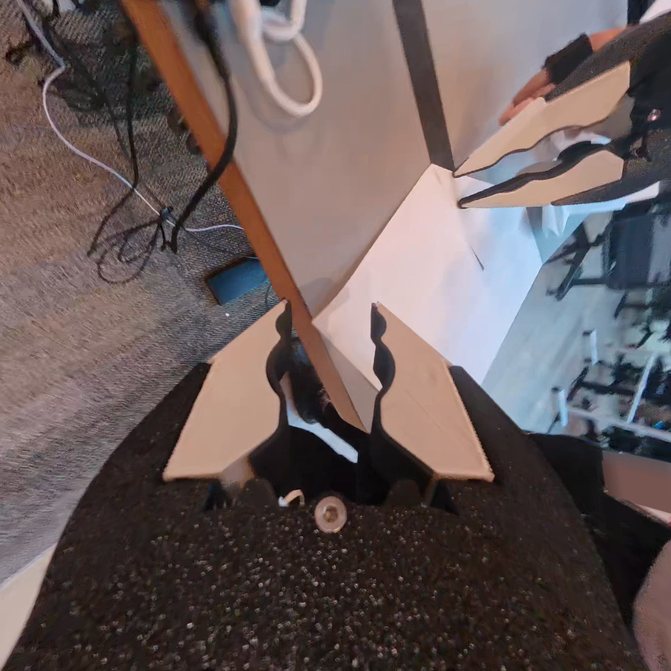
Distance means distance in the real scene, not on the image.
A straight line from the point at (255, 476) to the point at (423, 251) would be 21 centimeters long.
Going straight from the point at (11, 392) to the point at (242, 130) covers 78 centimeters.
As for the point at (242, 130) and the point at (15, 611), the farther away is the point at (15, 611).
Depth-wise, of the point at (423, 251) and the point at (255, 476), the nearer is the point at (255, 476).
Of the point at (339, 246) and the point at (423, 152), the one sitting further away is the point at (423, 152).
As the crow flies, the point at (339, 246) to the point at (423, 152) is 11 centimeters.
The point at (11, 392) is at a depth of 57 centimeters.
